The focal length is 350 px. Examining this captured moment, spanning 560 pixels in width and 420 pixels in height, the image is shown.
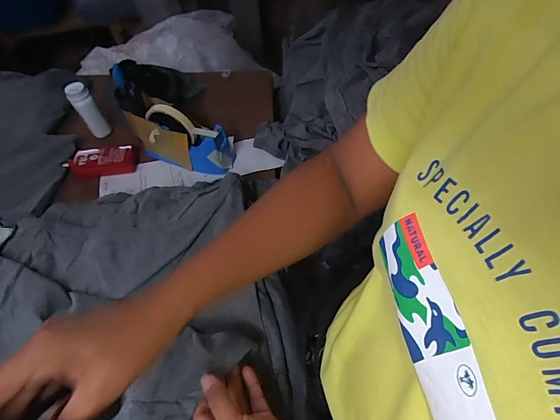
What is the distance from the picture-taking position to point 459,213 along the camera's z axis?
0.188 meters

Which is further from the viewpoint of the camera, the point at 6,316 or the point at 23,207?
the point at 23,207

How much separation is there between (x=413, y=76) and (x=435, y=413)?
0.212 meters

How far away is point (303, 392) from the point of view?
384 mm

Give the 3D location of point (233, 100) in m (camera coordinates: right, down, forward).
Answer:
(-0.098, -0.230, 0.731)

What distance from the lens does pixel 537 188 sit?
15.2 centimetres

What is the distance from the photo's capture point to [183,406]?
1.106 ft

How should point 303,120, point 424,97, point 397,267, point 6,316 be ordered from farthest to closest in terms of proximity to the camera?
point 303,120
point 6,316
point 424,97
point 397,267

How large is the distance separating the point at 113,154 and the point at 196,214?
0.245 m

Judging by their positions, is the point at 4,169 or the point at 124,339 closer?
the point at 124,339

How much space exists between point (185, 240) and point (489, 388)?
0.362 meters

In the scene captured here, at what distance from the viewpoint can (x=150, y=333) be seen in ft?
0.773

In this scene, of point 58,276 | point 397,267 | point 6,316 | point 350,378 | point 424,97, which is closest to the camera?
point 397,267

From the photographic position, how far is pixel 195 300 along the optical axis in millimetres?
267

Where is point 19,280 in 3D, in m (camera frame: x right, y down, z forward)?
(-0.289, 0.078, 0.387)

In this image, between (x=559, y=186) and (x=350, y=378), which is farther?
(x=350, y=378)

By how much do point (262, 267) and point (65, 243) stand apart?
0.991 ft

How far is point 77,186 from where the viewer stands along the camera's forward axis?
24.39 inches

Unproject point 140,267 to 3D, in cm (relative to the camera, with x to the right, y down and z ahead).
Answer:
(-17.1, 7.0, 42.9)

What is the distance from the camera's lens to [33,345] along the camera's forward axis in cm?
20.5

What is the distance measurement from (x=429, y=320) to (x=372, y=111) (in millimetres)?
175

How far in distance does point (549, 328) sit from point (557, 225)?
0.042 metres

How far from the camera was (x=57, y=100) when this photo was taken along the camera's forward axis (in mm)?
672
